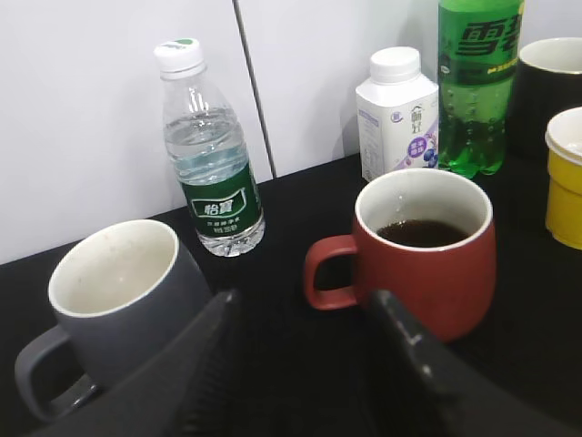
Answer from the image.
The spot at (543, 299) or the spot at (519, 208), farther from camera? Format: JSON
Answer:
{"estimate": "spot at (519, 208)"}
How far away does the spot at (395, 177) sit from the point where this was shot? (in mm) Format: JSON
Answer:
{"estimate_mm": 293}
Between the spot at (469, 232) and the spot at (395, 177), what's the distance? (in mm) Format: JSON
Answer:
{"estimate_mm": 57}
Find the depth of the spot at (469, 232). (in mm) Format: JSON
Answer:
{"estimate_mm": 274}
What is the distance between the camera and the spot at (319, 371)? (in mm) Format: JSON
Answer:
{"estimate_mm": 277}
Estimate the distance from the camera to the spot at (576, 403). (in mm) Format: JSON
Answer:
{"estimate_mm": 239}
